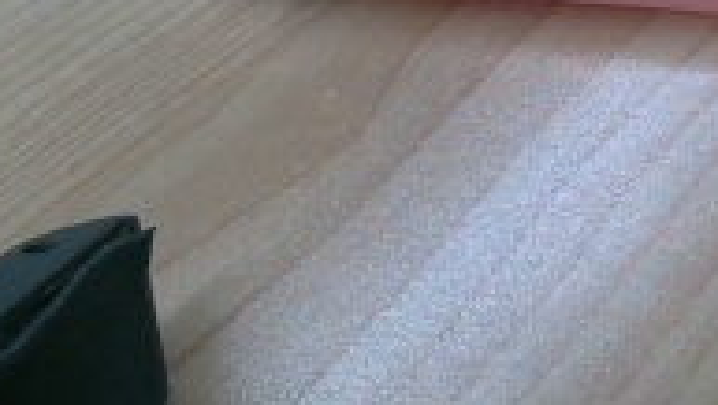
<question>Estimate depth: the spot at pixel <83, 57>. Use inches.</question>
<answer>4.8 in</answer>
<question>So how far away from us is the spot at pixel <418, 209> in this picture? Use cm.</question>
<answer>10.4 cm</answer>
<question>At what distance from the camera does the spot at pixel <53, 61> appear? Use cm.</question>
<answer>12.2 cm</answer>
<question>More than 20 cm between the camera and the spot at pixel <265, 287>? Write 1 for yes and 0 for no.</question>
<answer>0</answer>
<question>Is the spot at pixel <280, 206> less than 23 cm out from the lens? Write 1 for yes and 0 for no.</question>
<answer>1</answer>
